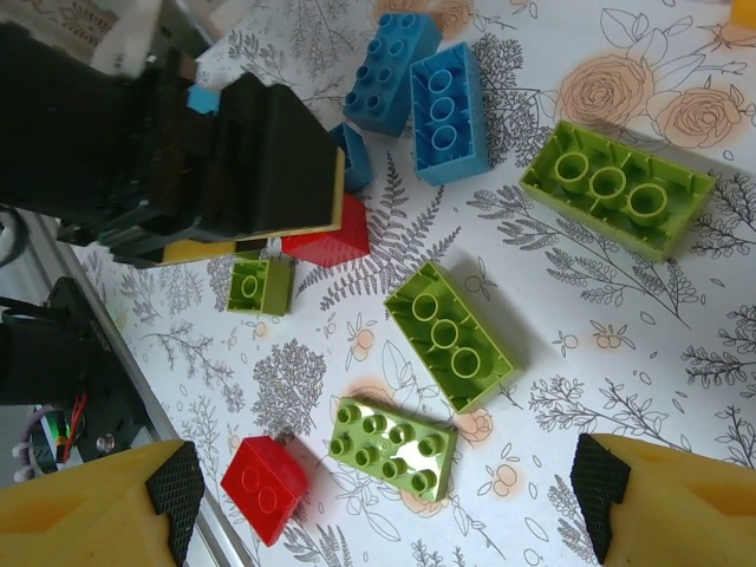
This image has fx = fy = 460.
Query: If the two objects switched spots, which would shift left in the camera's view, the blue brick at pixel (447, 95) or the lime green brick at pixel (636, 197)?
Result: The lime green brick.
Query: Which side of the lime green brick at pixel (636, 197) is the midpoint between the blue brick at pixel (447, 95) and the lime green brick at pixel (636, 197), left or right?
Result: Left.
